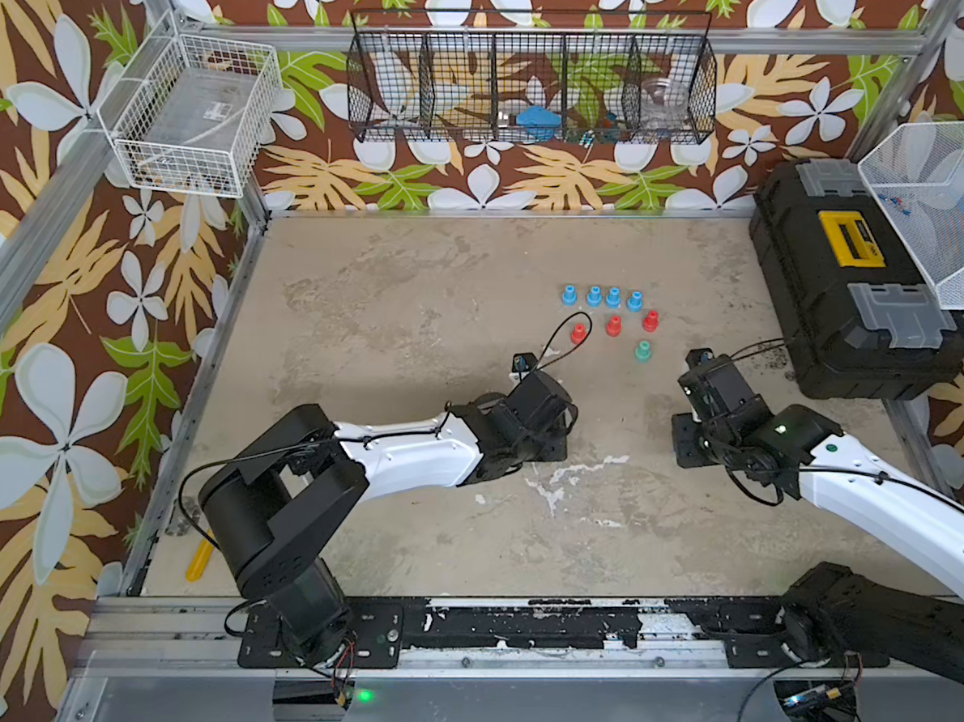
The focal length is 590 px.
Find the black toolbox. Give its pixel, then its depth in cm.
(833, 261), 92.3 cm
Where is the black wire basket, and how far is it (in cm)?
(462, 77), 98.9 cm
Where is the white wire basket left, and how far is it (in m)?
(188, 116), 0.870 m
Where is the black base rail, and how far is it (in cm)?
(470, 631), 76.7 cm
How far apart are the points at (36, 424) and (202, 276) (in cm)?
42.1
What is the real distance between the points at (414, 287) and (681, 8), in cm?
65.4
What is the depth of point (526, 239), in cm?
119.8
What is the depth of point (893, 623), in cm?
56.4
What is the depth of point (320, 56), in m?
0.985
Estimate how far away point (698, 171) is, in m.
1.192
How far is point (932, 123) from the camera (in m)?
0.958
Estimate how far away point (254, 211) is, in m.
1.235
